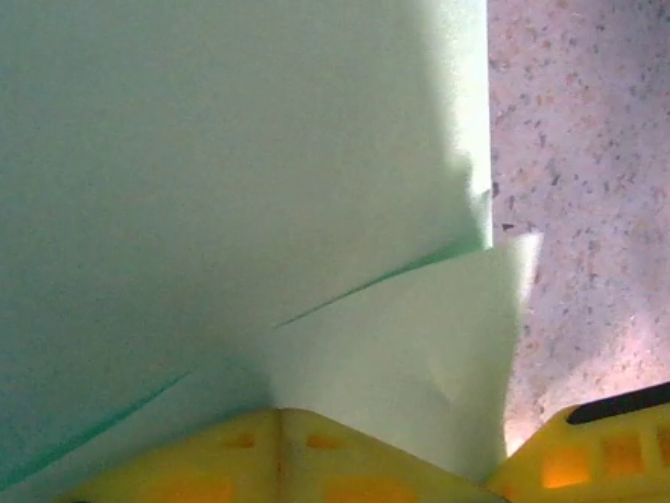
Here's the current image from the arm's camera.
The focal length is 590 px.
### From the tips of the fingers, how far is it to the paper at <120, 114>?
Around 5.6 cm.

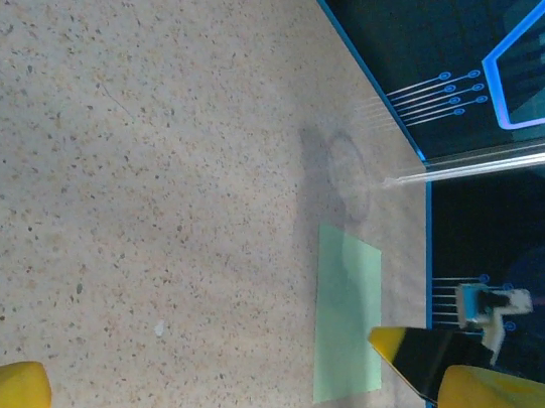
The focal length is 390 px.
### From the tips of the fingers, how far is it to the paper at <350, 277>?
Around 42.8 cm.

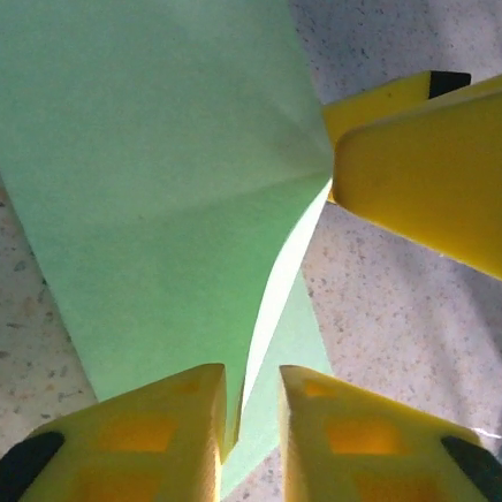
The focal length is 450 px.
### From the tips of the fingers, how far is it to the paper at <136, 84>?
Around 10.2 cm.

